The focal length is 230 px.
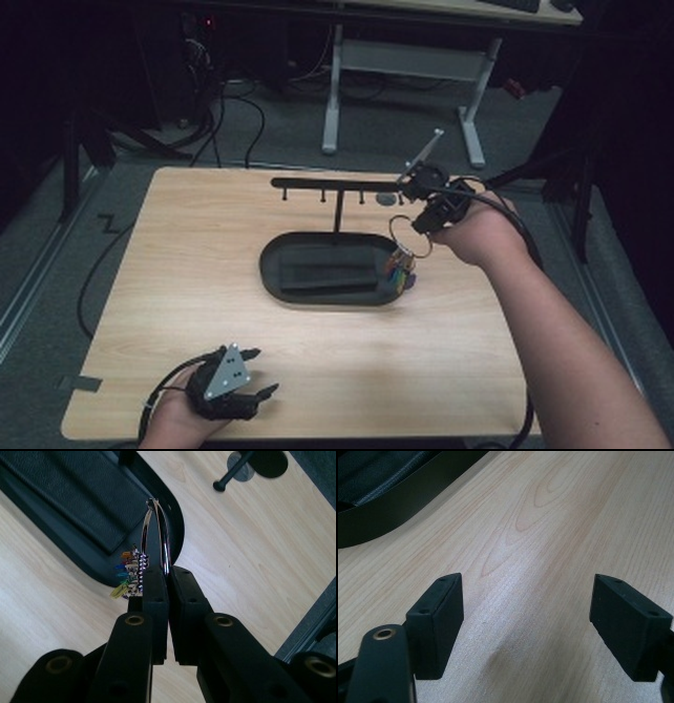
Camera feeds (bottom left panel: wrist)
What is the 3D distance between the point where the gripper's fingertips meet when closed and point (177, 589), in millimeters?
22

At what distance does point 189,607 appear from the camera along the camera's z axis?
0.08 metres

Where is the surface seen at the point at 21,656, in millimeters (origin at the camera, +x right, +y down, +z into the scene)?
(-185, 100, 270)

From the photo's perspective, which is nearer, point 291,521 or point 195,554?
point 195,554

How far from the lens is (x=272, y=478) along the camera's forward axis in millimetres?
386

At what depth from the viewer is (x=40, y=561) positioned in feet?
0.91

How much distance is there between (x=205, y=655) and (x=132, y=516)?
0.27 metres

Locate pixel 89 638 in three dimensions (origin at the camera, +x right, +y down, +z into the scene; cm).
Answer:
(-10.5, 8.2, 29.6)

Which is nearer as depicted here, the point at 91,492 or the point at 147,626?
the point at 147,626

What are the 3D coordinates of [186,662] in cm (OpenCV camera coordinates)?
(0.6, 3.1, 8.4)

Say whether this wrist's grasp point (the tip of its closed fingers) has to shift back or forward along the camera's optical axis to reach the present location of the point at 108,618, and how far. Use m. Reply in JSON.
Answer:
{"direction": "forward", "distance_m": 0.191}

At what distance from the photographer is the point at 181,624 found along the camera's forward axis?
0.08 m

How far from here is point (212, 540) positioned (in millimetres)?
352

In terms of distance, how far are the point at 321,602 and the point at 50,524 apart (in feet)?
4.59

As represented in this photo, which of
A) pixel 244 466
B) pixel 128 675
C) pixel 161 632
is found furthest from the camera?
pixel 244 466

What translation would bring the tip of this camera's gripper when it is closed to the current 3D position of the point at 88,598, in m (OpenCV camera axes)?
(-0.104, 0.022, 0.183)

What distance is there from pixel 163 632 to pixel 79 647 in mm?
251

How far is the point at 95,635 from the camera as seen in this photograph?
29.8cm

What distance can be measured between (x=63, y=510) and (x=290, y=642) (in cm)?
129.0

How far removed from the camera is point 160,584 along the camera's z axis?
9.3 centimetres

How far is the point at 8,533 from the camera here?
267 millimetres

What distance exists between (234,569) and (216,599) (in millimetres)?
56

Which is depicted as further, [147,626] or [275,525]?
[275,525]

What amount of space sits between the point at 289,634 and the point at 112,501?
35.0cm

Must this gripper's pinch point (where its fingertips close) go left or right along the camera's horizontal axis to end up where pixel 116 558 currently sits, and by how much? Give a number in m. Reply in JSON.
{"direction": "left", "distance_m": 0.069}

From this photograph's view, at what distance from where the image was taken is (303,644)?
1.25 m

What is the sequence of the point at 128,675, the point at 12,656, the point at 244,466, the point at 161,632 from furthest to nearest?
1. the point at 244,466
2. the point at 12,656
3. the point at 161,632
4. the point at 128,675
